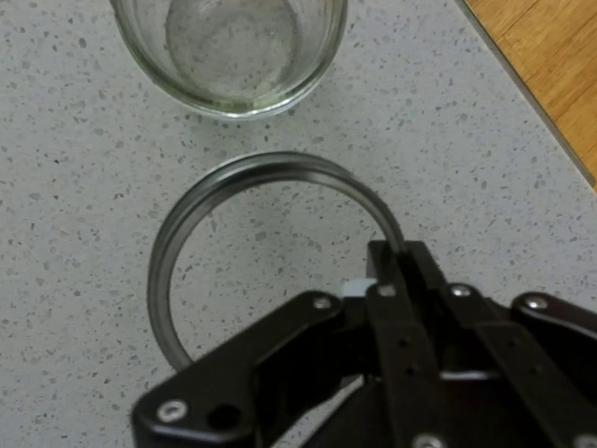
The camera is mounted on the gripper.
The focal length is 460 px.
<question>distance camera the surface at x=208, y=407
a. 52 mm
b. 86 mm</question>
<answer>b</answer>
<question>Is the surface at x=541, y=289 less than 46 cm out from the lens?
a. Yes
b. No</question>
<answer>a</answer>
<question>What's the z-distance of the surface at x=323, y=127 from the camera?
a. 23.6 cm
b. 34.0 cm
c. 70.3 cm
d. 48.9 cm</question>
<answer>a</answer>
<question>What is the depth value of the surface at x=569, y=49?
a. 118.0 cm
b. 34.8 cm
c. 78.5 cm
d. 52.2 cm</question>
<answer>a</answer>
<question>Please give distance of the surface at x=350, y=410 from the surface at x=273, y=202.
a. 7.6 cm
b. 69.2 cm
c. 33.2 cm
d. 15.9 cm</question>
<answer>d</answer>
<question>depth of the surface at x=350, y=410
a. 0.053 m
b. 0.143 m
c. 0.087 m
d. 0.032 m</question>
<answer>c</answer>
